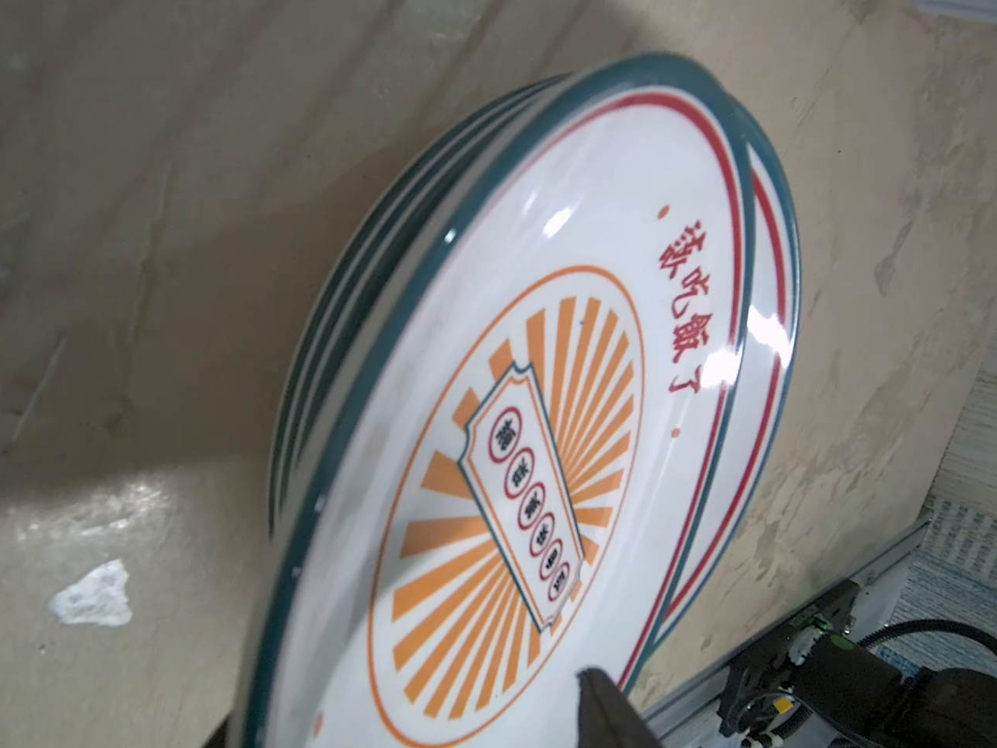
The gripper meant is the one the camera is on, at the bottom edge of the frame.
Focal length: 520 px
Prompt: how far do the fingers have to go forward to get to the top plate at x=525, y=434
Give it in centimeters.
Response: That'd be 5.0 centimeters.

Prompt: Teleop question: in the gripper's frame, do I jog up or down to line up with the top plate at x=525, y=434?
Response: It's up.

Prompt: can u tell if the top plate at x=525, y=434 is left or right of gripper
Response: From what I can see, right.

